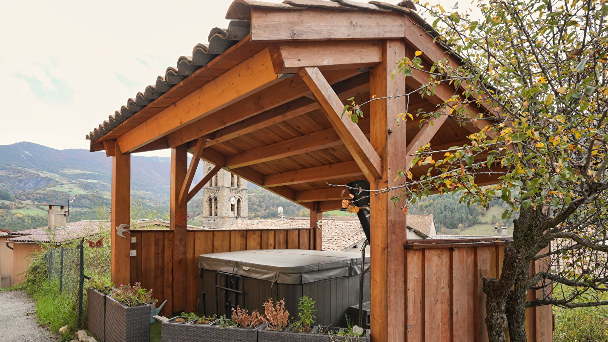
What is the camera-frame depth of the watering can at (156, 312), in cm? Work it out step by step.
Opposite edges: (165, 299), (151, 323)
Actual size across the line of sight: about 34.1 cm
Size in pixels = sqrt((165 - 151)^2 + (323 - 299)^2) = 28 px
Focal length: about 340 px
Distance from the camera = focal length * actual size / size in pixels = 340 * 34.1 / 28 = 414.1 cm
